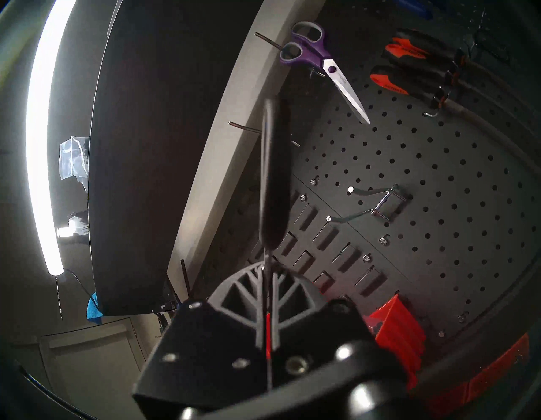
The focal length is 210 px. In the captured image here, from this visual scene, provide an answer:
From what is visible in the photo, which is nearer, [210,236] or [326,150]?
[326,150]

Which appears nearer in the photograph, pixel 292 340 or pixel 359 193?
pixel 292 340

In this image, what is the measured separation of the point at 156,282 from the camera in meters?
0.90

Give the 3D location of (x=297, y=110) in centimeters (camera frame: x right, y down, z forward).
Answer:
(5.9, -18.8, 38.6)

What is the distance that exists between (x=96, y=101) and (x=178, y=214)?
43.7 centimetres

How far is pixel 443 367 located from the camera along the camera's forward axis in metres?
0.22

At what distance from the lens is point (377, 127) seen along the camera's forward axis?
0.29 metres

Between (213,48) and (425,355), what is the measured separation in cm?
71.4

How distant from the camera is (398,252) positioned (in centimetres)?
27.7

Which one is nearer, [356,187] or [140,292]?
[356,187]

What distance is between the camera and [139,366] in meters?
1.78

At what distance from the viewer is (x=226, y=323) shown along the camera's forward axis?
7.0cm

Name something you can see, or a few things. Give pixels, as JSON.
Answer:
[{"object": "wire hook", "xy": [378, 202]}]

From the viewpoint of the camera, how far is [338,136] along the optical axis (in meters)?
0.33

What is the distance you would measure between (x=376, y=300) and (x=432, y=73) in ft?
1.06

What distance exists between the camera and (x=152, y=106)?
43.9 cm

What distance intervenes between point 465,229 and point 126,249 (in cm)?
86.9

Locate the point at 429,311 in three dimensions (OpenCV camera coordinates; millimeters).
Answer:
(226, 143, 246)
